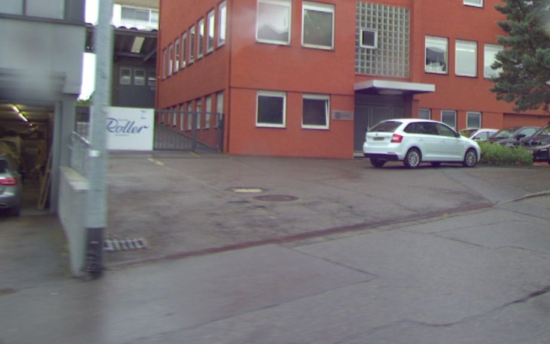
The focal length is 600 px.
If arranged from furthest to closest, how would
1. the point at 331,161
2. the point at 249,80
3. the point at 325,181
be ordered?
the point at 249,80
the point at 331,161
the point at 325,181

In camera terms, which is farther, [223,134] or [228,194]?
[223,134]

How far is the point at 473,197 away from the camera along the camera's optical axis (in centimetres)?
977

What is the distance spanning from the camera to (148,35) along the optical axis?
42.0 m

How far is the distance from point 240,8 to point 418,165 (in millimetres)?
8375

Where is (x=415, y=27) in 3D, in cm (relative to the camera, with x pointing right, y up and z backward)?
(567, 555, -2311)

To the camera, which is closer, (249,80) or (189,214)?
(189,214)

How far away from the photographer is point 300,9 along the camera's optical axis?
2138cm

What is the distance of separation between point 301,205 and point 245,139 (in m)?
12.3

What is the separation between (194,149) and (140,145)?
1.77m

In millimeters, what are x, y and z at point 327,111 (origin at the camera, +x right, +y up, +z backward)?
(1970, 2169, -22025)

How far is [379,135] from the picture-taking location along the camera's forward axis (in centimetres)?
1738

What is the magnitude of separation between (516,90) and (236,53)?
9.58m

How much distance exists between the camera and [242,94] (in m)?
20.8

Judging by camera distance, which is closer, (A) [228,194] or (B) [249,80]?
(A) [228,194]

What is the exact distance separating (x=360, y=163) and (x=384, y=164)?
767mm

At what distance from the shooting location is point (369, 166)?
662 inches

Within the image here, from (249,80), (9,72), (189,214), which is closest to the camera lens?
(189,214)

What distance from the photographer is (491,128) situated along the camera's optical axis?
2488cm

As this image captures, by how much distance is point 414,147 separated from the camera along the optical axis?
17052 millimetres

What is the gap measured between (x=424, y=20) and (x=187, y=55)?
11.1 m

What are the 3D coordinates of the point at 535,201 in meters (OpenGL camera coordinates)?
(4.26, -0.47, -9.43)

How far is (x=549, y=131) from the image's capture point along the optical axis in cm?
1985
